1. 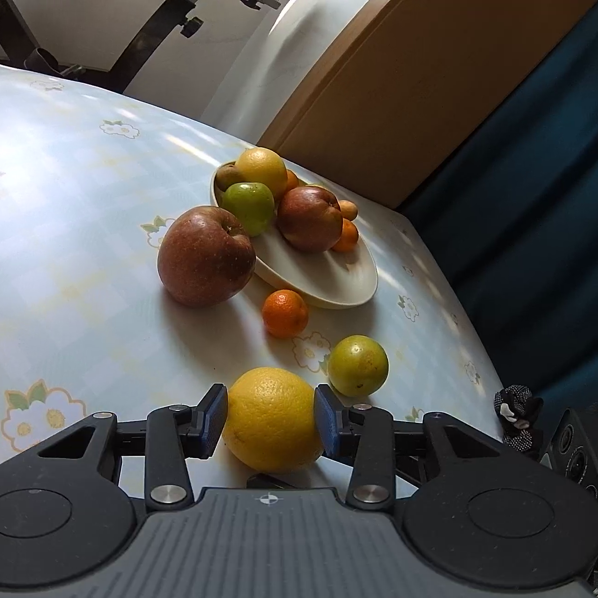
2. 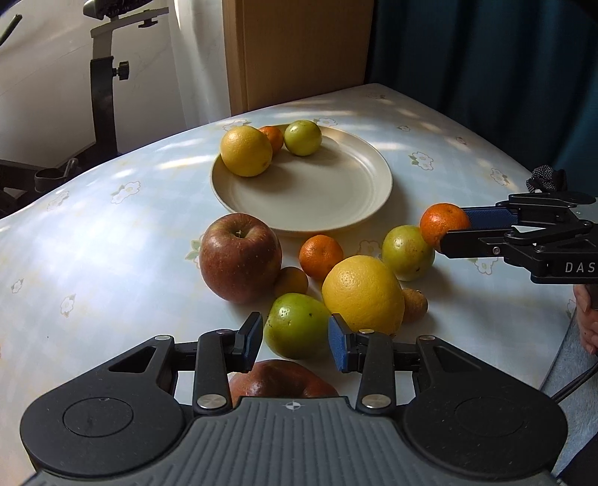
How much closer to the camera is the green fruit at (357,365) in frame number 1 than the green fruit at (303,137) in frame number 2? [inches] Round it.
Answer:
3 in
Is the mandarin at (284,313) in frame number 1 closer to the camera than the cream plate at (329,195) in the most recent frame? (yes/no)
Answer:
Yes
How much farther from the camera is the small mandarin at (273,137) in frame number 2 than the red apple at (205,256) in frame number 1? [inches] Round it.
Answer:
5 in
